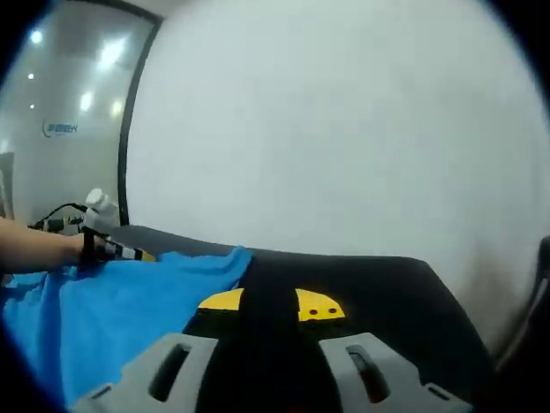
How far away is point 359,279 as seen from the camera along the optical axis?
269mm

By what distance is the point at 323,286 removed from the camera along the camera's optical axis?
257mm

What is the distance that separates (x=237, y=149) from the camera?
48.7 cm

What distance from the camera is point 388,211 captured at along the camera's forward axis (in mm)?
356

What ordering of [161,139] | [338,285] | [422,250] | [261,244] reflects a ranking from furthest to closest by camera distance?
1. [161,139]
2. [261,244]
3. [422,250]
4. [338,285]

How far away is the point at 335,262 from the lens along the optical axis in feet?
1.171

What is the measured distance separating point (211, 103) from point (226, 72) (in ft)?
0.391

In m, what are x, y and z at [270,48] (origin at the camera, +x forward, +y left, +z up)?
(0.413, 0.011, 0.475)

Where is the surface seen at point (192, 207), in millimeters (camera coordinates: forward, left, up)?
(581, 276, -3)

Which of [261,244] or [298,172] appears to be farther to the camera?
[261,244]

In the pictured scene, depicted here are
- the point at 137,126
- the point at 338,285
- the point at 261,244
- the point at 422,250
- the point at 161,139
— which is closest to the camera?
the point at 338,285

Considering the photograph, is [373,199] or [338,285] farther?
[373,199]

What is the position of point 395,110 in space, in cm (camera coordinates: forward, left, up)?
(31.8, -27.3, 21.6)

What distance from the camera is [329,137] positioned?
0.390 m

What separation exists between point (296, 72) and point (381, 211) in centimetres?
40.6

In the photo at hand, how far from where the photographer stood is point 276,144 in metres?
0.442

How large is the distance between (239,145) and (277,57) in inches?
11.43

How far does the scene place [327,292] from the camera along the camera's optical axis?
242mm

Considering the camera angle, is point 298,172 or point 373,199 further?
point 298,172

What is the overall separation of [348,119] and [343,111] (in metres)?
0.022

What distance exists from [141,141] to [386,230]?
1.033 metres

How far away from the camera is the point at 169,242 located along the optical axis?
1.694 feet

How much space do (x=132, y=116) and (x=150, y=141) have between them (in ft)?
1.199
